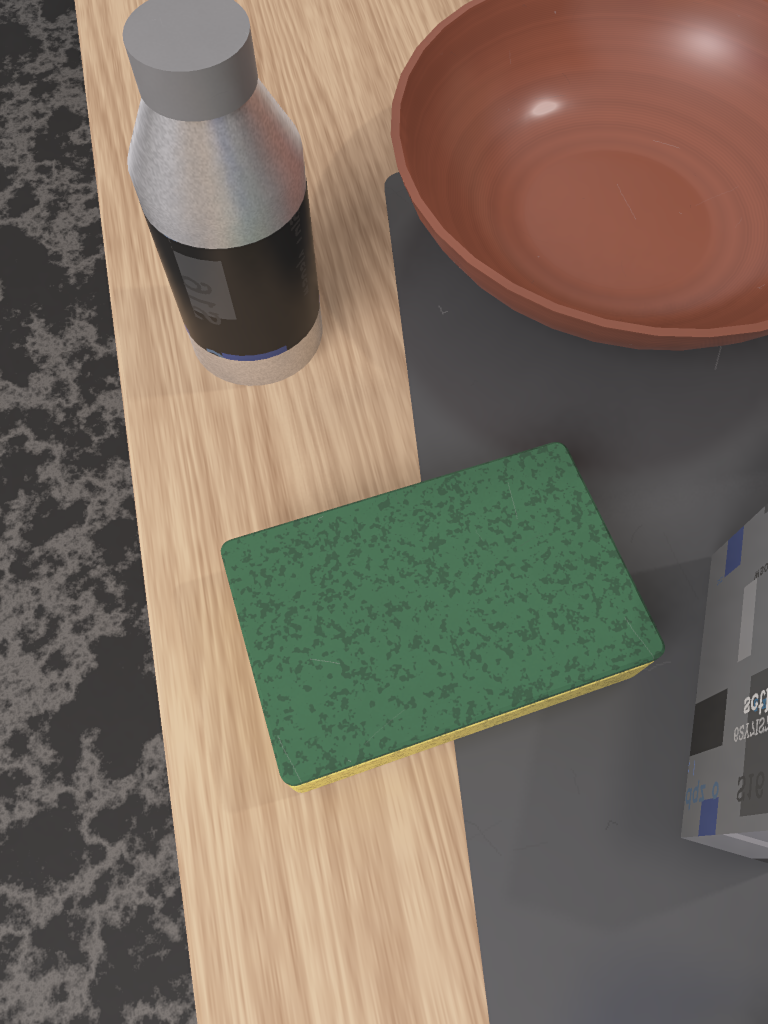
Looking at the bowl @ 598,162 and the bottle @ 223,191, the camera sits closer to the bottle.
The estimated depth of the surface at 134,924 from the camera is 101.0 centimeters.
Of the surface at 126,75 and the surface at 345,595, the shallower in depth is the surface at 345,595.
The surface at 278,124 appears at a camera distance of 20.3 centimeters.
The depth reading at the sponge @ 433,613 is 21.1 centimeters.
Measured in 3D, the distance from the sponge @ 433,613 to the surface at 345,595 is 2.5 centimeters.
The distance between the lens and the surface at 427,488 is 22.7 centimeters.
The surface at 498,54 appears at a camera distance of 30.8 centimeters.
